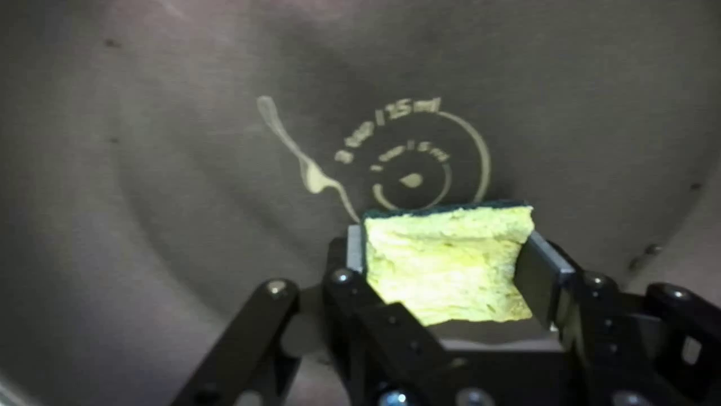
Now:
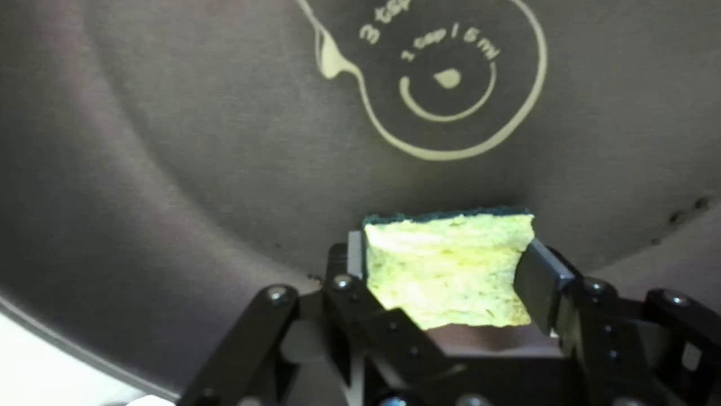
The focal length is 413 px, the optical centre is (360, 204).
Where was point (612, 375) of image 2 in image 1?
on the gripper
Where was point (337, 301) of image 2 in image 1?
on the gripper
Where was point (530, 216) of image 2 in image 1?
moved
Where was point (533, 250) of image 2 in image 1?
on the gripper
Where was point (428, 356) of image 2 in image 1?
on the gripper
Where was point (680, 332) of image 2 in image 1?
on the gripper
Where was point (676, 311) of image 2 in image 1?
on the gripper
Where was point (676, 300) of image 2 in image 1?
on the gripper
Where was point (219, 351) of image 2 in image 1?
on the gripper
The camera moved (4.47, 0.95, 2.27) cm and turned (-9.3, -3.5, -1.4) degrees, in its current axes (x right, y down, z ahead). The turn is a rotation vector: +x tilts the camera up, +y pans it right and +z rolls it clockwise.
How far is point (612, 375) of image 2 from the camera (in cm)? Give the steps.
Same point in image 1: it moves with the camera, so can't triangulate
Depth: about 7.9 cm
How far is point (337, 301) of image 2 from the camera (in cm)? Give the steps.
Same point in image 1: it moves with the camera, so can't triangulate
Depth: about 11.3 cm
